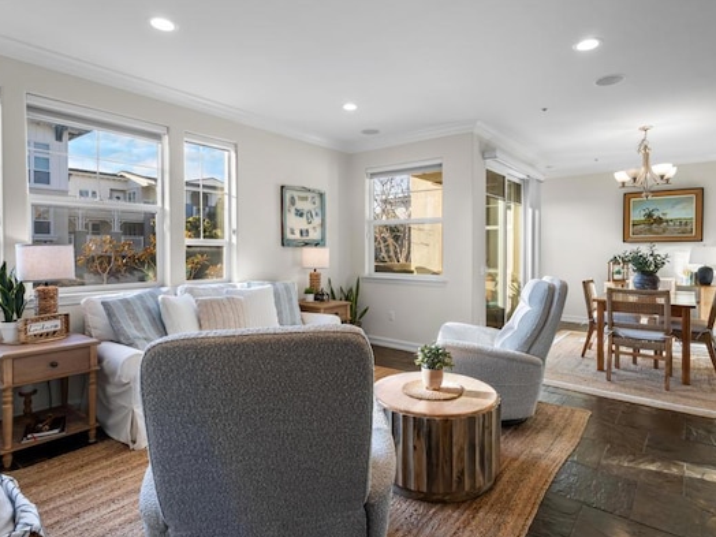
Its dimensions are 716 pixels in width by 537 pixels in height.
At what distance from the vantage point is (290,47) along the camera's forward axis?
2.92 metres

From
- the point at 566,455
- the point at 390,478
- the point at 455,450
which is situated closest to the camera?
the point at 390,478

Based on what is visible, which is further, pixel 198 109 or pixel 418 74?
pixel 198 109

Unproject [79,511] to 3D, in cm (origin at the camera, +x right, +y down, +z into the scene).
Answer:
(-133, 117, 208)

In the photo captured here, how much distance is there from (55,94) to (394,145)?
333cm

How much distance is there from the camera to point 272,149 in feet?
15.5

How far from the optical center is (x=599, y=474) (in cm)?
228

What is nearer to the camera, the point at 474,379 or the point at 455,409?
the point at 455,409

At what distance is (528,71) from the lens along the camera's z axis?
3.24m

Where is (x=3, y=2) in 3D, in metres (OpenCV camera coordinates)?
(-2.00, -1.50, 2.47)

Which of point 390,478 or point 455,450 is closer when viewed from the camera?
point 390,478

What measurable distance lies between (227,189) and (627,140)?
488cm

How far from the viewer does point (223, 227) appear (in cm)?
438

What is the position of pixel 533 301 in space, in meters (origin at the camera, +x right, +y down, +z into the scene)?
(1.22, 0.23, 2.88)

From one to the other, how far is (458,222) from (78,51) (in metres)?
3.63

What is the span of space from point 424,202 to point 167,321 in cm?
312

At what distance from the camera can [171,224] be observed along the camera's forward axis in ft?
12.7

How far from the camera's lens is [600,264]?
22.2ft

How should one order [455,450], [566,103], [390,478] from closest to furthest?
1. [390,478]
2. [455,450]
3. [566,103]

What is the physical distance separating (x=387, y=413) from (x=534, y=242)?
540cm

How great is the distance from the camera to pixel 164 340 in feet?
3.35

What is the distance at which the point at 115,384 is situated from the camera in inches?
108

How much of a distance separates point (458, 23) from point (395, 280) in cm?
314
